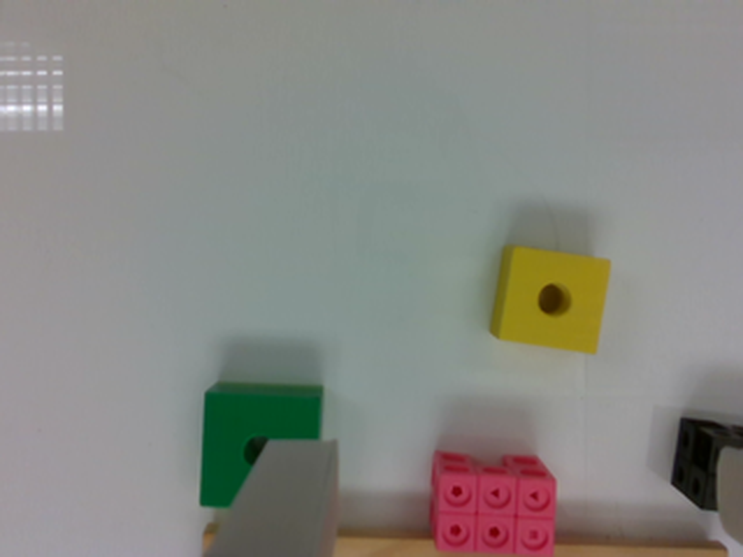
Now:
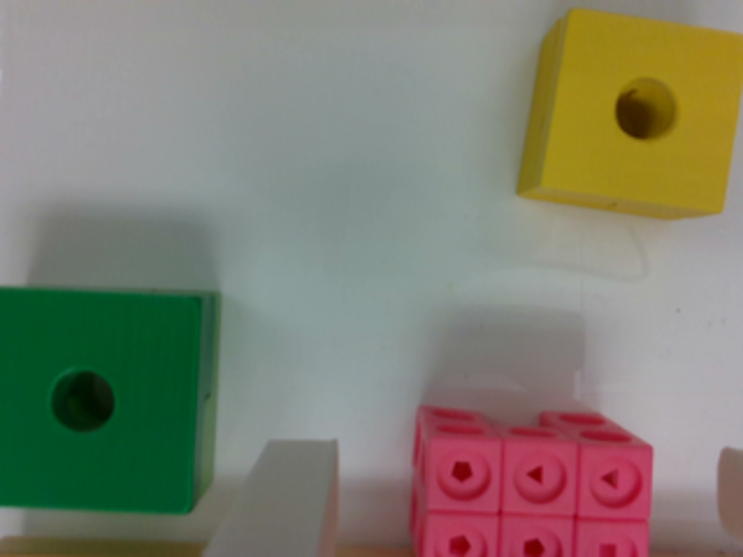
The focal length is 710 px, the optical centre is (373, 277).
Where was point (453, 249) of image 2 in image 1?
[454, 363]
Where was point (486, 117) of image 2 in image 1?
[472, 289]
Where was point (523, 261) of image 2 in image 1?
[493, 370]
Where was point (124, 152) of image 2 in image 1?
[271, 309]
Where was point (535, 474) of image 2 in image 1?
[495, 493]
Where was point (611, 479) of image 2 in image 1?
[535, 496]
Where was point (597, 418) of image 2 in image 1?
[533, 460]
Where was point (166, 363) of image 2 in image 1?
[302, 432]
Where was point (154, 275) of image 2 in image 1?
[287, 377]
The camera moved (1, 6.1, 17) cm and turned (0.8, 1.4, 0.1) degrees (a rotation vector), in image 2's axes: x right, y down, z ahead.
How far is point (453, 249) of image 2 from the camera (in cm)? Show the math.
In image 1: (454, 363)
Lens distortion: small
Corrected for the turn = (454, 363) rotated by (-0.8, -1.4, -0.1) degrees = (437, 373)
Disparity in y = 373 - 249 = 124 px
Pixels from centre = 373 - 277 = 96 px
Depth = (focal length * move down - pixels from centre * move ahead) / disparity = (710 * 6.1 - 96 * 17) / 124 = (4331 - 1632) / 124 = 2699 / 124 = 21.8 cm
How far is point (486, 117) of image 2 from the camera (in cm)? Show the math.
In image 1: (472, 289)
Lens distortion: small
Corrected for the turn = (472, 289) rotated by (-0.8, -1.4, -0.1) degrees = (454, 299)
Disparity in y = 299 - 117 = 182 px
Pixels from centre = 299 - 277 = 22 px
Depth = (focal length * move down - pixels from centre * move ahead) / disparity = (710 * 6.1 - 22 * 17) / 182 = (4331 - 374) / 182 = 3957 / 182 = 21.7 cm
